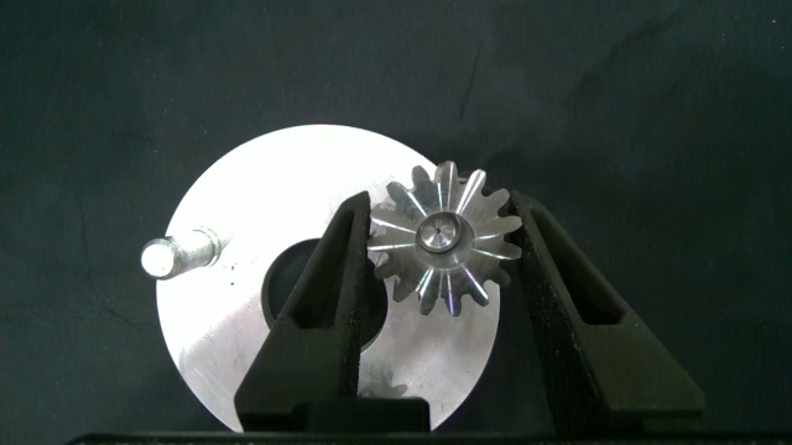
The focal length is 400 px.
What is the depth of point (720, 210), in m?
0.15
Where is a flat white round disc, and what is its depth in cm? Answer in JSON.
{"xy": [249, 198], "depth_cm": 15.3}
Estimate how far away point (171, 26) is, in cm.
15.4
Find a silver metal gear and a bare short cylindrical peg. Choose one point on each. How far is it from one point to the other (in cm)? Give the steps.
Silver metal gear: pixel (439, 237), depth ≈ 10.6 cm
Bare short cylindrical peg: pixel (180, 254), depth ≈ 13.1 cm
Difference across the image ≈ 8.3 cm
Depth difference = 13.1 - 10.6 = 2.5 cm
Distance = sqrt(difference across the image^2 + depth difference^2) = sqrt(8.3^2 + 2.5^2) = 8.7 cm
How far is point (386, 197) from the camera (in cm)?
15.1
